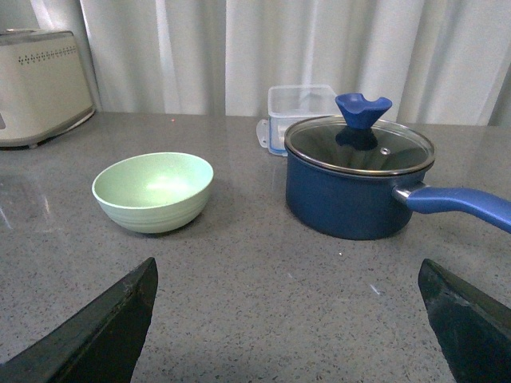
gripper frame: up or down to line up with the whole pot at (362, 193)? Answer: down
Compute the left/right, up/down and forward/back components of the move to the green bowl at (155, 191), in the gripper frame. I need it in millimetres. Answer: left by 141; down by 136; forward by 287
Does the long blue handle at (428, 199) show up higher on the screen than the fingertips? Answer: yes
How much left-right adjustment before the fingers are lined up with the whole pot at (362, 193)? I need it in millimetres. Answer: right by 97
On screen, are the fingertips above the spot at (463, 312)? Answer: yes
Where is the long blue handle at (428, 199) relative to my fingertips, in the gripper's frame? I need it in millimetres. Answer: right by 144; down by 74; forward by 165
